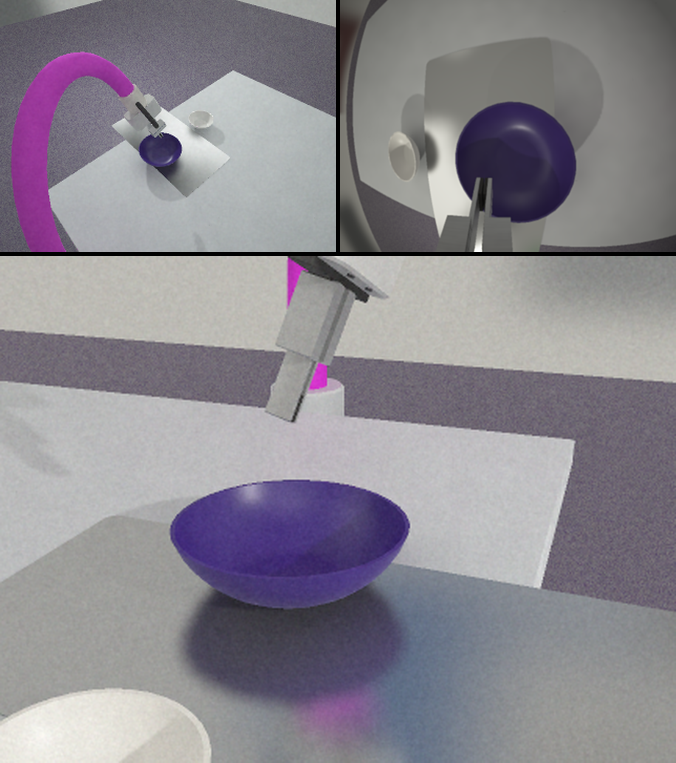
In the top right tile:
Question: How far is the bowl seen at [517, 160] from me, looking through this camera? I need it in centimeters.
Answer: 22.1 centimeters

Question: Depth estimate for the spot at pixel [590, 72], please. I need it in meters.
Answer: 0.192 meters

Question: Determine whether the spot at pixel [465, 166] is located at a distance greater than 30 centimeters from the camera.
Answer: no

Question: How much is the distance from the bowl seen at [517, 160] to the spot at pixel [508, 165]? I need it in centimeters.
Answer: 1.7 centimeters

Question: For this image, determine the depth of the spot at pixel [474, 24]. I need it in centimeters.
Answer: 24.2 centimeters

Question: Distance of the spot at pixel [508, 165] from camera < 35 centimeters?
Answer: yes

